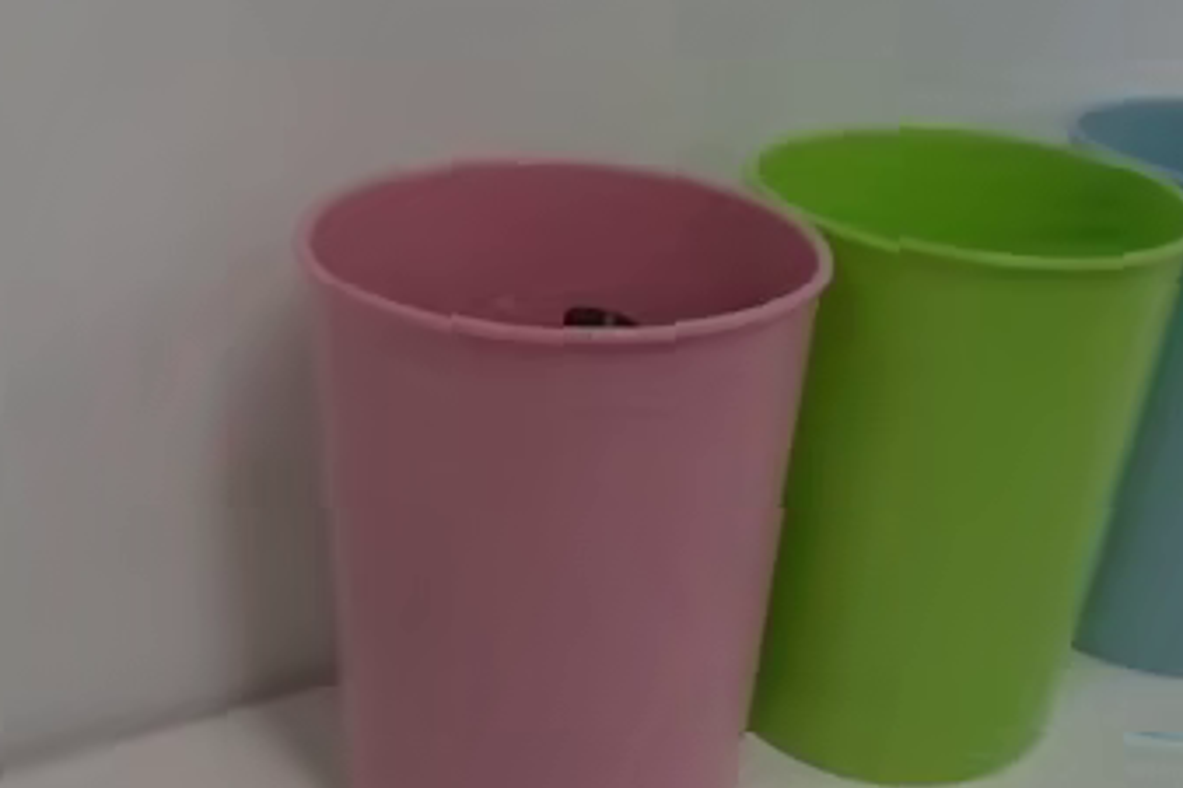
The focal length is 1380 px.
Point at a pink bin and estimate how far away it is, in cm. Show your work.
Position in the image: (551, 604)
Edge pixels: (334, 541), (775, 541)
Apparent size = 775 - 334 = 441 px
Actual size ≈ 14.3 cm
Depth = focal length · actual size / apparent size = 1380 · 14.3 / 441 = 44.7 cm
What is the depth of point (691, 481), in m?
0.40
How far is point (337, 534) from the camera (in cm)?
44.3
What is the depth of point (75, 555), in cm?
50.6
